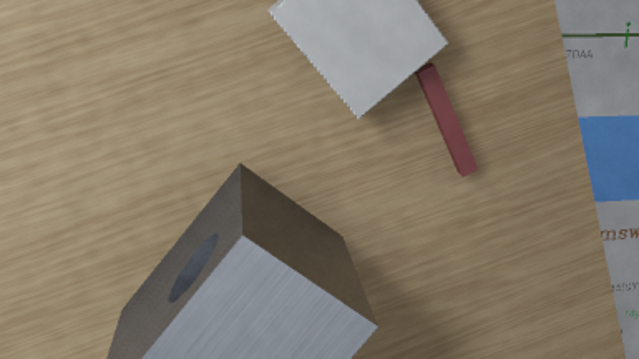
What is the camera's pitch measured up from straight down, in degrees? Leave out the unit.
19
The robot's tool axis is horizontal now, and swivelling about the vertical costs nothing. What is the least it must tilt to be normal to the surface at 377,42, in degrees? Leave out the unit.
90
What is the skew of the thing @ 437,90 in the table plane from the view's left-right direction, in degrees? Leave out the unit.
64
